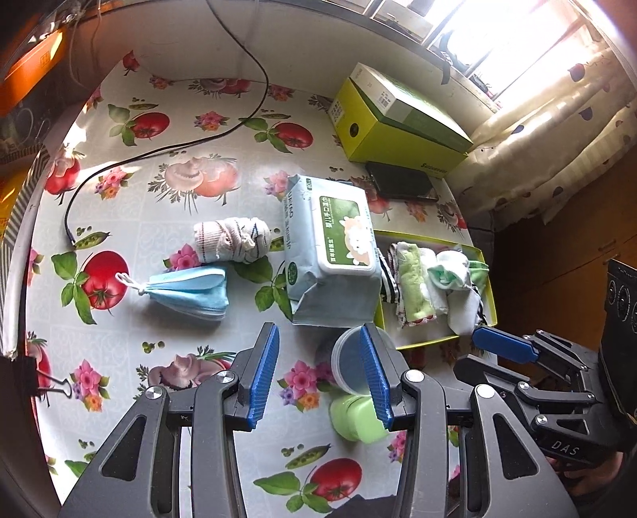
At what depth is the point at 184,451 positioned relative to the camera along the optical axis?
0.17 m

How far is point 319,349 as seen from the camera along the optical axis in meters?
0.27

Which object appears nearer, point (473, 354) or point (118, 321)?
point (118, 321)

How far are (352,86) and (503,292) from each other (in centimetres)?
102.8

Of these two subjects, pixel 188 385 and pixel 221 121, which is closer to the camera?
pixel 188 385

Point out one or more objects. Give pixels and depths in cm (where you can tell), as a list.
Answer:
- black cable (156, 151)
- rolled striped sock (233, 239): 23.0 cm
- shallow yellow-green box (430, 342)

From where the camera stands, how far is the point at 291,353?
0.830ft

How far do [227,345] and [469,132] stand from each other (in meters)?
0.76

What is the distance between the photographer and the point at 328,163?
1.230ft

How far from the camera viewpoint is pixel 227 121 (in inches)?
13.04

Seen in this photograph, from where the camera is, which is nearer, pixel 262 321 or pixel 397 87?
pixel 262 321

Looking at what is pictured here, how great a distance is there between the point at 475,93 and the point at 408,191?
38.9 cm

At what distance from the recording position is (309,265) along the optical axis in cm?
23.1

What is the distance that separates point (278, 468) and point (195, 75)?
63.8 cm

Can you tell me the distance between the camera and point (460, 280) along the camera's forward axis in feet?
0.94

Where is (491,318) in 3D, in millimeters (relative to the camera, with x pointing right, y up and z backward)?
(333, -98, -374)

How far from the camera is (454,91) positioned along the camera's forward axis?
0.41 meters

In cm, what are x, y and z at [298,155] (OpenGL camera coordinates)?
(-2.9, 17.7, -35.8)
